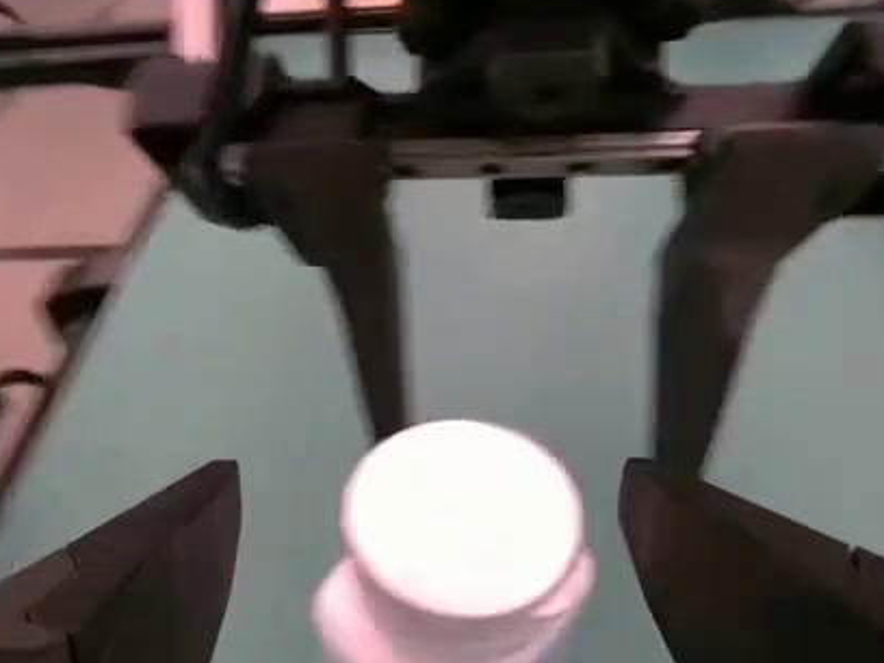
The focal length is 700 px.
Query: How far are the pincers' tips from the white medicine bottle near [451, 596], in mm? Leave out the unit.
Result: 17
